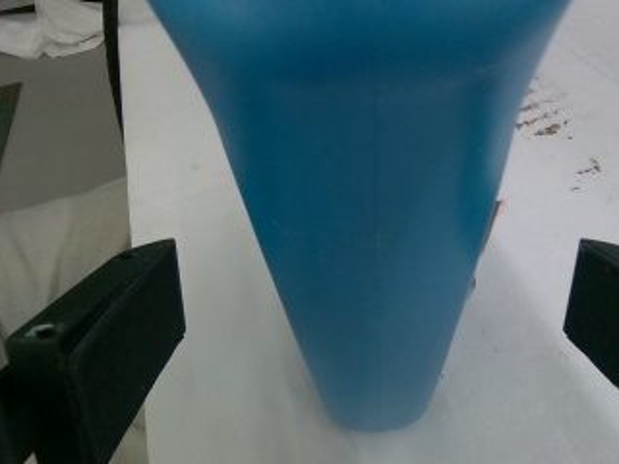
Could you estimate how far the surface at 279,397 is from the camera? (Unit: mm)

170 mm.

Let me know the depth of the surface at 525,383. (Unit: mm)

159 mm.

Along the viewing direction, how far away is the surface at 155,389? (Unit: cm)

17.9 cm.

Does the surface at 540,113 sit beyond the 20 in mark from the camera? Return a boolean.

False

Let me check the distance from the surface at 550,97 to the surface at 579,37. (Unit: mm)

73 mm.

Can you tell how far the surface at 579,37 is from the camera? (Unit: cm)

28.1 cm.

